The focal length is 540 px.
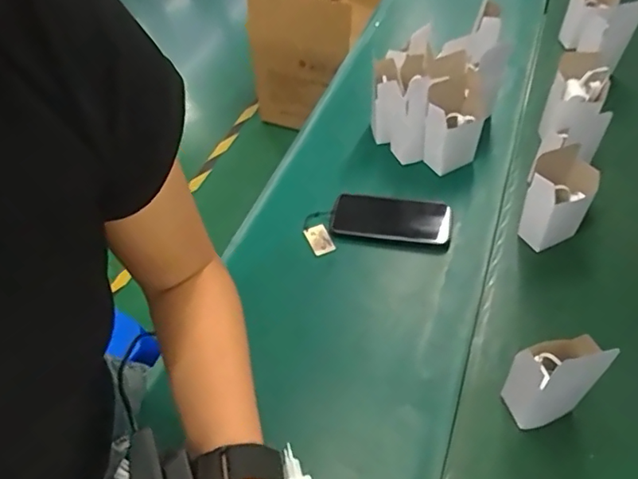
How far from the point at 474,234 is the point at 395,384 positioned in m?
0.259

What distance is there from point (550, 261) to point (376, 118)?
1.126ft

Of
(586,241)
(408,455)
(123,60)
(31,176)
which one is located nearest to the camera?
(31,176)

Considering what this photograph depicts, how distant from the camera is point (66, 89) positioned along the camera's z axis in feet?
0.753

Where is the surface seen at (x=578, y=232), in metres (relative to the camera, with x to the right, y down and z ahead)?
(0.362, -0.009, 0.751)

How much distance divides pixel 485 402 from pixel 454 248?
230mm

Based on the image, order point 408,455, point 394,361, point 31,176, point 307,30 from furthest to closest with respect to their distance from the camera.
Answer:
point 307,30 → point 394,361 → point 408,455 → point 31,176

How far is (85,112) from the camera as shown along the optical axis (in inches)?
9.36

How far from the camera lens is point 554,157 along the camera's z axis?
65.9cm

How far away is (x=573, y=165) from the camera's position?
66.8cm

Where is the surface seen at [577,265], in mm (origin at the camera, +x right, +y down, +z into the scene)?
(346, 35, 721)

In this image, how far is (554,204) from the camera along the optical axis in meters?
0.691

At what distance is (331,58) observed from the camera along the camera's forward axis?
181.6cm

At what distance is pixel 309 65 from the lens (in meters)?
1.827

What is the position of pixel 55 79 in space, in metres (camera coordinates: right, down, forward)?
(-0.110, -0.067, 0.226)

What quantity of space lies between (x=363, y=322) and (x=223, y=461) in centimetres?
40.0

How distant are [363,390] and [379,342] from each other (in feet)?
0.226

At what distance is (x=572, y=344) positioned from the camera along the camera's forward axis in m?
0.513

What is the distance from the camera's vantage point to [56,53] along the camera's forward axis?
8.78 inches

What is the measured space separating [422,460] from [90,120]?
484 millimetres

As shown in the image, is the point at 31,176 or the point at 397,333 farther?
the point at 397,333

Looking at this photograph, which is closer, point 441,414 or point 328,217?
point 441,414

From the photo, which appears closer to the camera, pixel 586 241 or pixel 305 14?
pixel 586 241
